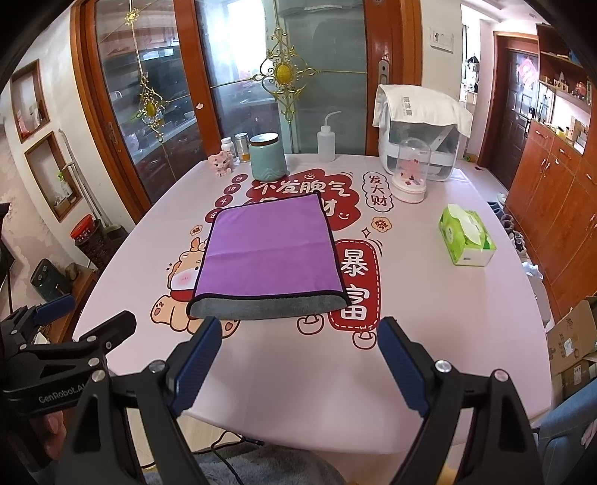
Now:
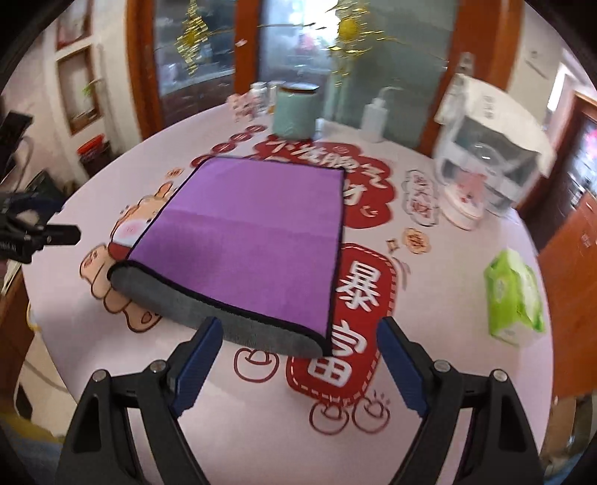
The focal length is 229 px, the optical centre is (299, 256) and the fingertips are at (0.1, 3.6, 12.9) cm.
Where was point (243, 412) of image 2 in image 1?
[313, 353]
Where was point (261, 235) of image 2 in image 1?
[281, 253]
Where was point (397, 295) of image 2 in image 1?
[378, 260]
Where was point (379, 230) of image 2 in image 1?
[354, 226]
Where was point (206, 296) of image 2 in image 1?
[267, 295]
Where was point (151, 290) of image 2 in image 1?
[226, 307]
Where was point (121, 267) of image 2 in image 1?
[195, 302]
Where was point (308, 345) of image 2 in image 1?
[337, 300]
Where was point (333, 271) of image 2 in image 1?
[334, 258]
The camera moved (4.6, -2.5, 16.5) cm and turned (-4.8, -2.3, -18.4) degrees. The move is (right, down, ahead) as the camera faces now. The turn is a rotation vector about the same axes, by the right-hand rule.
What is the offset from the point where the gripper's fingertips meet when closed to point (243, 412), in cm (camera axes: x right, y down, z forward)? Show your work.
Match in image 1: (313, 353)
Lens distortion: too large to triangulate
Estimated depth ≈ 17.8 cm
Right of the camera ≈ -5.4 cm
Down from the camera ≈ 14.9 cm
Offset = (right, down, depth) − fingertips = (-5.4, 14.9, 17.8) − (0.1, 3.6, 12.9) = (-5.5, 11.3, 4.9) cm
Between the fingers? no
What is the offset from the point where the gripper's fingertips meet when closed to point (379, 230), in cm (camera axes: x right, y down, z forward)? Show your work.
Match in image 1: (354, 226)
Lens distortion: small
Corrected for the turn = (354, 226) rotated by (4.8, 2.3, 18.4) degrees = (374, 227)
Shift in x = 374 − 379 = -5 px, too small to triangulate
Estimated depth ≈ 34.2 cm
Right of the camera ≈ 12.5 cm
Down from the camera ≈ -4.1 cm
Offset = (right, down, depth) − fingertips = (12.5, -4.1, 34.2) − (0.1, 3.6, 12.9) = (12.4, -7.7, 21.3) cm
Between the fingers? no
